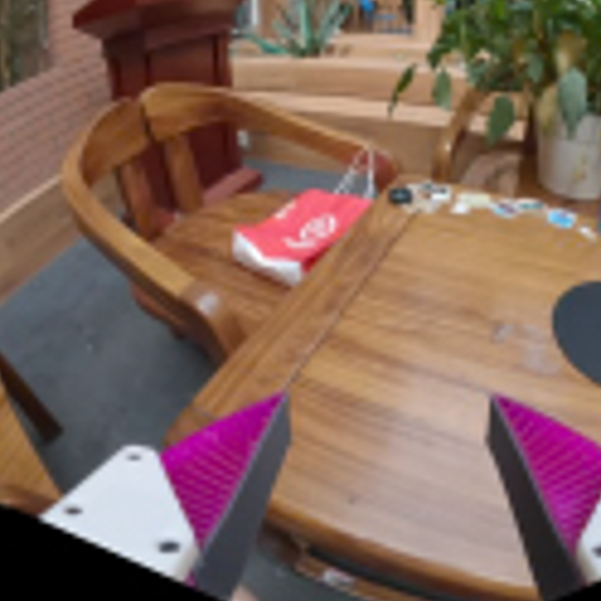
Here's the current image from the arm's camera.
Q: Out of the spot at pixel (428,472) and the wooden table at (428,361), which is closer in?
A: the spot at pixel (428,472)
